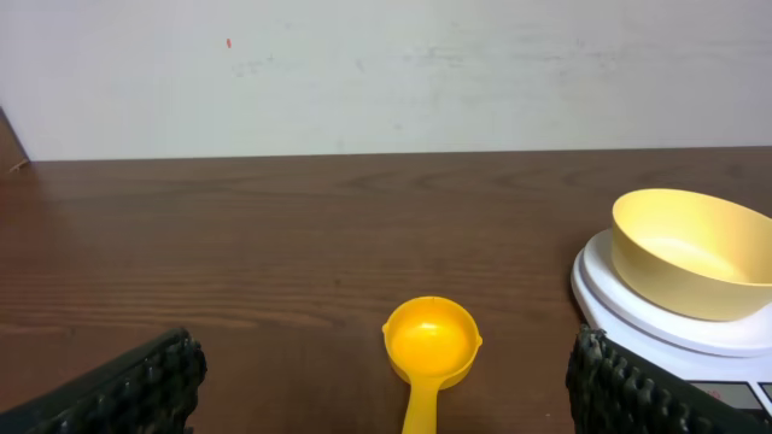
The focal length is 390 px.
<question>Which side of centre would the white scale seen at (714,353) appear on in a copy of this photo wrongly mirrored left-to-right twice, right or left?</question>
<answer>right</answer>
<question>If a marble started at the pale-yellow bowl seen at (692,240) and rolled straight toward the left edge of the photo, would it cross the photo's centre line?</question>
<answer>yes</answer>
